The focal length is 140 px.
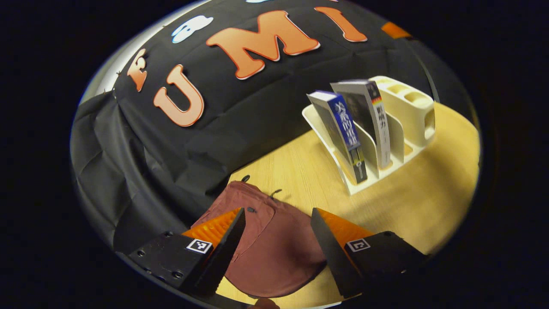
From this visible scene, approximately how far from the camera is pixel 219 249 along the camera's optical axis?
6.8 centimetres

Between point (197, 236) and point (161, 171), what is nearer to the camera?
point (197, 236)

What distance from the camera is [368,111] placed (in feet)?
0.728

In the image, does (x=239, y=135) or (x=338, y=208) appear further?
(x=239, y=135)

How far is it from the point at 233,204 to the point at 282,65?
0.578m

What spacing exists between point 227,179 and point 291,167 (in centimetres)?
47.1

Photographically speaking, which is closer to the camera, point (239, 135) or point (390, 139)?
point (390, 139)

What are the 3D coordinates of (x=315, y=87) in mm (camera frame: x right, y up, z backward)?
(170, 328, -480)

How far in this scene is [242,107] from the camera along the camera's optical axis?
20.77 inches

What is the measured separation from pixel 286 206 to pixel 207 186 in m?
0.582

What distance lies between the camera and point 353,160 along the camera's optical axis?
261 mm

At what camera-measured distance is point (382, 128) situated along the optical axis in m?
0.215

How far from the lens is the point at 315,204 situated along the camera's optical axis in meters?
0.330

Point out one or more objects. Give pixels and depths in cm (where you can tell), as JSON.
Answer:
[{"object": "blue book", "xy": [343, 133], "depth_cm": 23.1}, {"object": "grey book", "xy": [371, 116], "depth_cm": 22.0}, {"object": "schoolbag", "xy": [265, 240], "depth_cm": 25.4}, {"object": "worktop", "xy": [429, 193]}]

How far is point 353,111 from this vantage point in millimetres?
291

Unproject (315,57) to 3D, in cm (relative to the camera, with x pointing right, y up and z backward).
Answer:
(16.1, 44.1, -37.7)

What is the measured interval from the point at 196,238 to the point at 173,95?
68.4 centimetres

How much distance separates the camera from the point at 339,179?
0.349m
